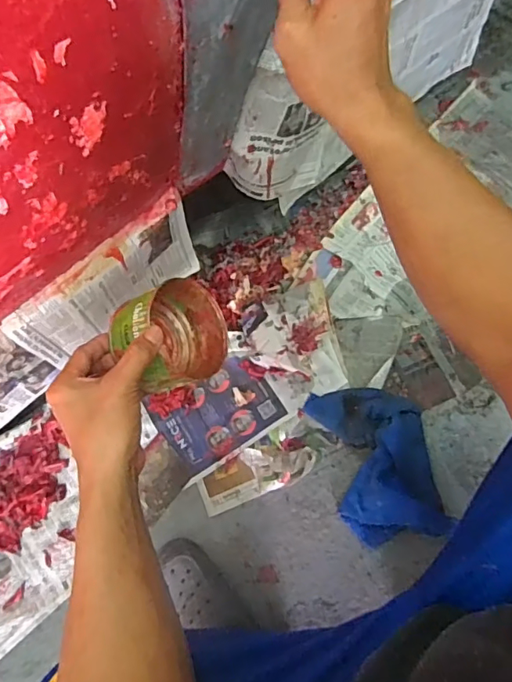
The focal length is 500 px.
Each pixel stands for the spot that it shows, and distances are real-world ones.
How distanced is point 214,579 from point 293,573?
0.132 meters

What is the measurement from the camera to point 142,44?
1.449ft

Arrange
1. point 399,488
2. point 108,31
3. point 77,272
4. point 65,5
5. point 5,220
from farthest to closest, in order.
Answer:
point 399,488 → point 77,272 → point 5,220 → point 108,31 → point 65,5

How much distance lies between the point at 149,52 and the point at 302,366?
0.515m

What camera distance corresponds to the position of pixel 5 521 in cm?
84.7

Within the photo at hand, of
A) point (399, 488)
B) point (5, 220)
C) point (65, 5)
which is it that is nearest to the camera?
point (65, 5)

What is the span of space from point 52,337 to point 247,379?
1.137ft

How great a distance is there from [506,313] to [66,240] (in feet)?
1.548

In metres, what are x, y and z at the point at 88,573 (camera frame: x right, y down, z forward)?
(-0.121, 0.166, 0.368)

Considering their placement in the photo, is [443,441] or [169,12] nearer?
[169,12]

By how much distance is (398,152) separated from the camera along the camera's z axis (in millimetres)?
336

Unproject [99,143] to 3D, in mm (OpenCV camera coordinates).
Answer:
(-160, -202, 497)

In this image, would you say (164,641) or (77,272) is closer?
(164,641)

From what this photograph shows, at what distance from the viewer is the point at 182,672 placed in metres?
0.375

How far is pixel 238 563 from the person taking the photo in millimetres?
839

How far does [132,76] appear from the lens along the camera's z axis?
46.1 cm

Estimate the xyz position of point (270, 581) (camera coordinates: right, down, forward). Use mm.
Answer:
(22, 382, 831)

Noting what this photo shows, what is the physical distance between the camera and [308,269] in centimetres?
95.9

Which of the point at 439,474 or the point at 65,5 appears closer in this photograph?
the point at 65,5

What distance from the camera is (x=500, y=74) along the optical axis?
1118mm

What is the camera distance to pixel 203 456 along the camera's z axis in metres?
0.886

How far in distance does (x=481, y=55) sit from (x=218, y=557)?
4.047 ft

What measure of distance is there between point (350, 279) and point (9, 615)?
2.642 feet
